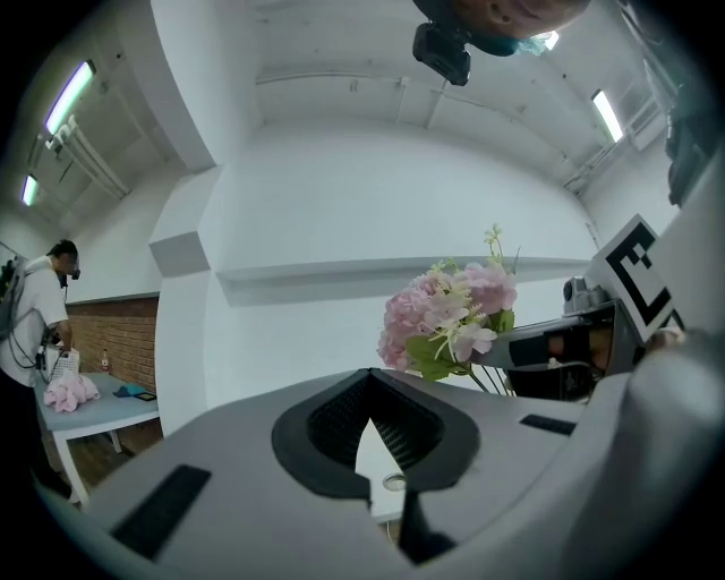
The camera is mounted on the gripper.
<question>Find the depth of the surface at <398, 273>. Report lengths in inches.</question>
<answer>39.1 in</answer>
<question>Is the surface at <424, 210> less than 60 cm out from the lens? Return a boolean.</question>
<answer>false</answer>
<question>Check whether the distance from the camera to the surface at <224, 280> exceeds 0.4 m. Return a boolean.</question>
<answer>true</answer>
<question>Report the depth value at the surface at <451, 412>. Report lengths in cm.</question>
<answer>5.8 cm</answer>
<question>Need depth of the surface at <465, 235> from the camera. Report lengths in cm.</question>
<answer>95.3 cm</answer>
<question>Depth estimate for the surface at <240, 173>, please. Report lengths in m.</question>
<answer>0.932 m</answer>
